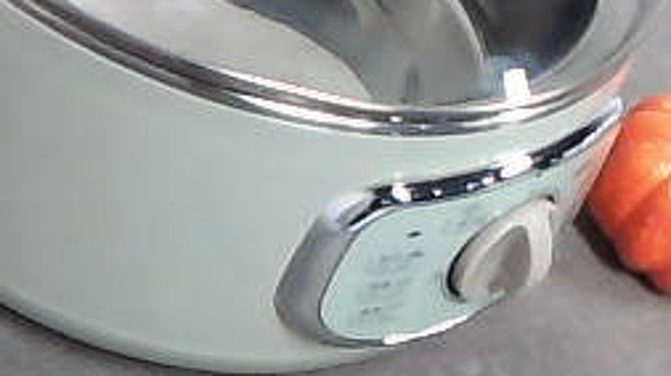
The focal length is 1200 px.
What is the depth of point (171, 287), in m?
0.333
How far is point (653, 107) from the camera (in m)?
0.483
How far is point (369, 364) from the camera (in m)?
0.420
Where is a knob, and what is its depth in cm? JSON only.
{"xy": [502, 260], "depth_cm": 34.4}
